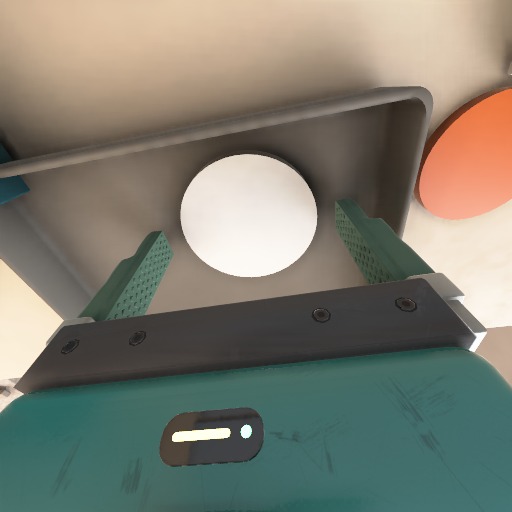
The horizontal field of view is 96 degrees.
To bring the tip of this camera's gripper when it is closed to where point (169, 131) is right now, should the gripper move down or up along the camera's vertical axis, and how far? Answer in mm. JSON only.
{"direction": "up", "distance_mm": 45}

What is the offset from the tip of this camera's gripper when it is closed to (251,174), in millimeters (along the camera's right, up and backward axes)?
(2, 29, 21)

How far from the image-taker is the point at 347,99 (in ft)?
0.31

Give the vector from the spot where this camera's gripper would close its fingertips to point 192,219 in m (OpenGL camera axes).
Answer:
(-0.036, 0.006, 0.004)

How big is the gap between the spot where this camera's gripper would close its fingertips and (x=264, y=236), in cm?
1.2

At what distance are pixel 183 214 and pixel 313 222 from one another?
8.3 cm

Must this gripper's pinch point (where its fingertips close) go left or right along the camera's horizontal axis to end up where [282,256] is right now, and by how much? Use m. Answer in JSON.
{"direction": "right", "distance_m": 0.024}

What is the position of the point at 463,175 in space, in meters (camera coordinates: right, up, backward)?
(0.130, 0.051, -0.145)

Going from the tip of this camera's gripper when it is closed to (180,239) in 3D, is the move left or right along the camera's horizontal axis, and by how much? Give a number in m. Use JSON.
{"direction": "left", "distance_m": 0.051}

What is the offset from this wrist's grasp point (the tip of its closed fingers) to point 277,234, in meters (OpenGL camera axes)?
(0.019, -0.003, -0.003)

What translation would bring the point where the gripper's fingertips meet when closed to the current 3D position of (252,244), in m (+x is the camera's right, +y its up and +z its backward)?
(0.002, -0.010, -0.007)

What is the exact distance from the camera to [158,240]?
0.14m

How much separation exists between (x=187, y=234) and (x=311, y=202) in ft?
0.27

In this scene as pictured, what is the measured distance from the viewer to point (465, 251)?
0.19 m

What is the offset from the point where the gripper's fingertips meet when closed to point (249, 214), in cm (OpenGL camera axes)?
(0.1, 0.8, 0.6)

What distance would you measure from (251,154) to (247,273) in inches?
3.32

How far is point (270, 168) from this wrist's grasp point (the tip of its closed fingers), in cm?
4.1

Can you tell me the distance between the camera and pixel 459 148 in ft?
0.44

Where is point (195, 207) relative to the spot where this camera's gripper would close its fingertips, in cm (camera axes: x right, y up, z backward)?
(-3.3, 1.2, 0.9)

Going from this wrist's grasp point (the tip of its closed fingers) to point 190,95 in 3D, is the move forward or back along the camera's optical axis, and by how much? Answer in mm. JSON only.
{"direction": "back", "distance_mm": 26}
